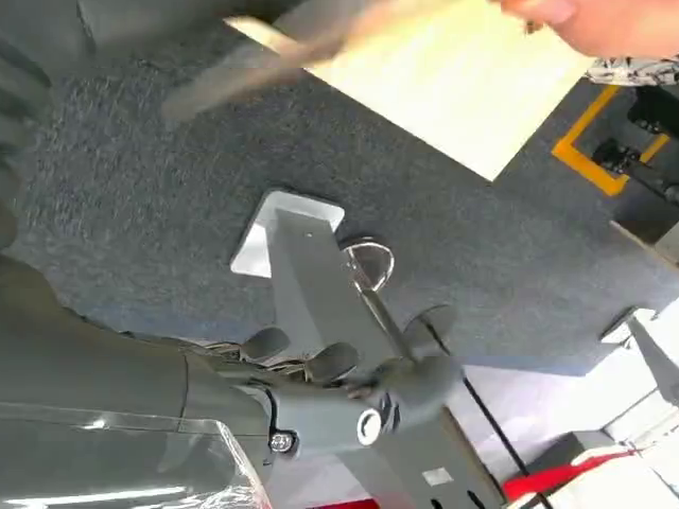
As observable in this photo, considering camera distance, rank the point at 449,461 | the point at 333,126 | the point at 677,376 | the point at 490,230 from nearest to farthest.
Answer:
1. the point at 449,461
2. the point at 333,126
3. the point at 490,230
4. the point at 677,376

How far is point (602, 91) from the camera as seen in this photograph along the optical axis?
5.301 ft

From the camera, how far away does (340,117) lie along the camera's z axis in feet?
4.240

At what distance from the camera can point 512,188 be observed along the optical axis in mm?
1775

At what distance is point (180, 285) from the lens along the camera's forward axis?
145.5 cm

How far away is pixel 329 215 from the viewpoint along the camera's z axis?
1.466 metres

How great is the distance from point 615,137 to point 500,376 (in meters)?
1.621

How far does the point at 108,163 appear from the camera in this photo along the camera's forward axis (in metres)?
1.125

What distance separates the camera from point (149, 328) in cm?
151.5

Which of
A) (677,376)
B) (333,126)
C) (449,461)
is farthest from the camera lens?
(677,376)

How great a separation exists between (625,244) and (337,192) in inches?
67.85

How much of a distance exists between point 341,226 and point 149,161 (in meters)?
0.648

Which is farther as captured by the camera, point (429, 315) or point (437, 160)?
point (429, 315)

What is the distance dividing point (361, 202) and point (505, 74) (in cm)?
107.5

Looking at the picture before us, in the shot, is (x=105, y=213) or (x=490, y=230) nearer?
(x=105, y=213)

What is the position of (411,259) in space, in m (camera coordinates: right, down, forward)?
(0.279, 0.018, 1.816)

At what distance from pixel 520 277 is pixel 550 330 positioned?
0.696 meters

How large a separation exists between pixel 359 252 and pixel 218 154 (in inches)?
25.65

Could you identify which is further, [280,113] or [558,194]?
[558,194]

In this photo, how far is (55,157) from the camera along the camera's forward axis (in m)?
1.066

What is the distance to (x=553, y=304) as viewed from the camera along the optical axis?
2.508 metres

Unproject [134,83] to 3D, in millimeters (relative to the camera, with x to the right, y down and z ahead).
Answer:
(-472, -394, 1034)

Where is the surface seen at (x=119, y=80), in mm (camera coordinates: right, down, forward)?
(-499, -396, 1019)
